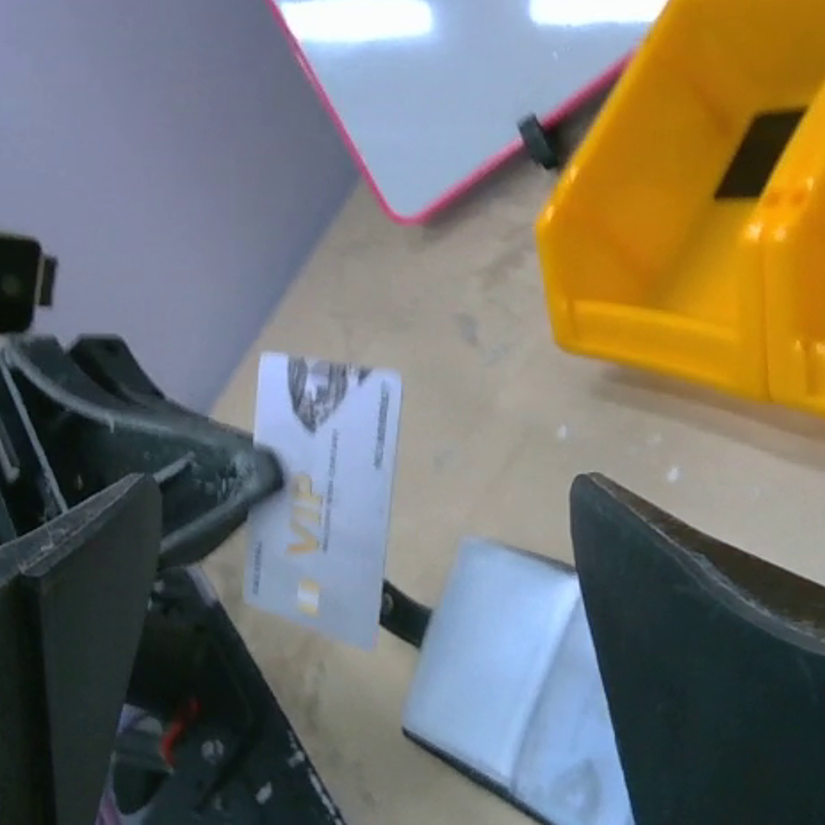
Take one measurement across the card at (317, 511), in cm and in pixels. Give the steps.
Physical span ~ 8.4 cm
Edges: (306, 625), (332, 363)
Apparent span = sqrt((332 - 306)**2 + (625 - 363)**2) = 263 px
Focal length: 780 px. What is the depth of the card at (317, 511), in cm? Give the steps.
Depth = focal length * physical span / apparent span = 780 * 8.4 / 263 = 24.9 cm
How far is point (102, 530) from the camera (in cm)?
11.6
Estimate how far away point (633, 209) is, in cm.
37.6
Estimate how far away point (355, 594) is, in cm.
23.4
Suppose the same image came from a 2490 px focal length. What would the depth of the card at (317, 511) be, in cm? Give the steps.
Depth = focal length * physical span / apparent span = 2490 * 8.4 / 263 = 79.5 cm
